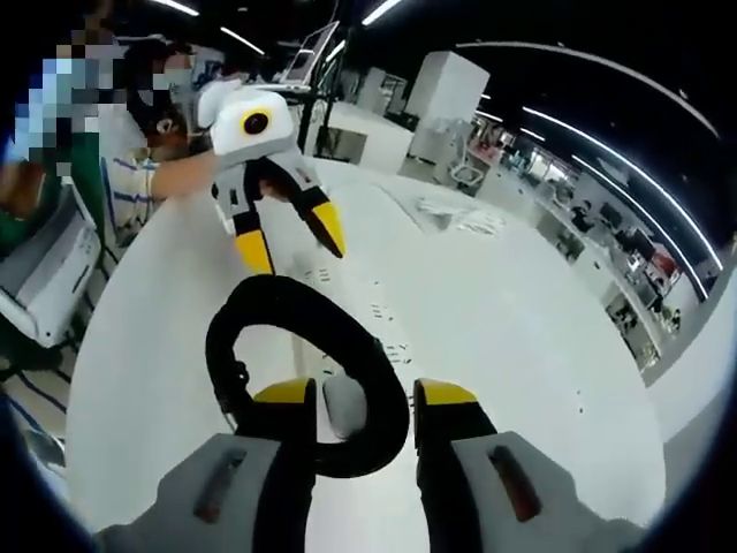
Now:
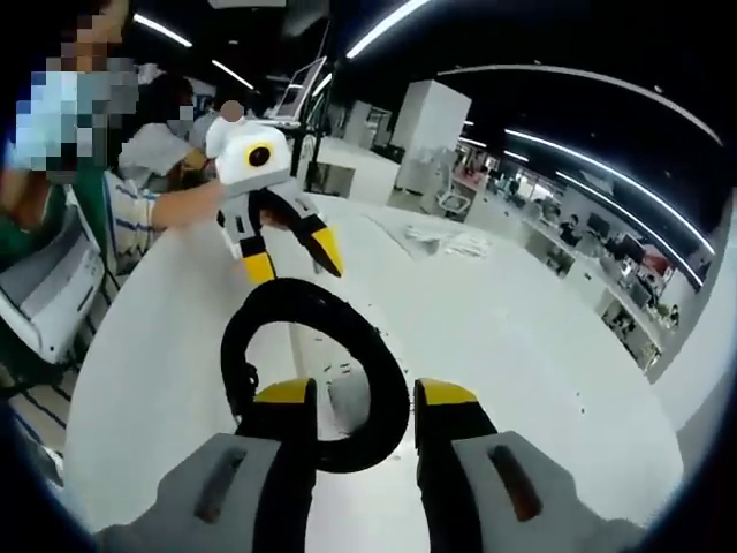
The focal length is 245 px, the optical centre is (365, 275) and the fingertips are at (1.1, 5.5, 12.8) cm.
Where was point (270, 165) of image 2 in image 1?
[267, 133]
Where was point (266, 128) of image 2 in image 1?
[265, 93]
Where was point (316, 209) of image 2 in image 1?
[318, 180]
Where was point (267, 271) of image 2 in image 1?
[261, 252]
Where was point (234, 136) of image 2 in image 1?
[229, 102]
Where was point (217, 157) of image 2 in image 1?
[212, 124]
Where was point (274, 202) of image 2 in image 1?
[274, 171]
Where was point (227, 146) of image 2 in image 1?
[221, 113]
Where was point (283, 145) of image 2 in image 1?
[284, 111]
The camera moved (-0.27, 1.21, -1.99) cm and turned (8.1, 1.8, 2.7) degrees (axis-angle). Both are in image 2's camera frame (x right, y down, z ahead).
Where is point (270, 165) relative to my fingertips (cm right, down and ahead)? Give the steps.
Same point in image 1: (267, 133)
Lens distortion: too large to triangulate
Estimated depth ≈ 22.3 cm
Right of the camera ≈ -9.9 cm
Down from the camera ≈ -11.6 cm
Offset = (right, down, depth) − fingertips = (-9.9, -11.6, 22.3) − (1.1, 5.5, 12.8) = (-11.0, -17.1, 9.5) cm
If I closed now, would that point be between the fingertips? no
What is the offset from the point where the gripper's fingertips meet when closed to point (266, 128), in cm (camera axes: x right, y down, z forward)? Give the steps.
Same point in image 1: (265, 93)
Lens distortion: too large to triangulate
Estimated depth ≈ 20.9 cm
Right of the camera ≈ -10.4 cm
Down from the camera ≈ -15.6 cm
Offset = (right, down, depth) − fingertips = (-10.4, -15.6, 20.9) − (1.1, 5.5, 12.8) = (-11.5, -21.1, 8.1) cm
If I closed now, would that point be between the fingertips? no
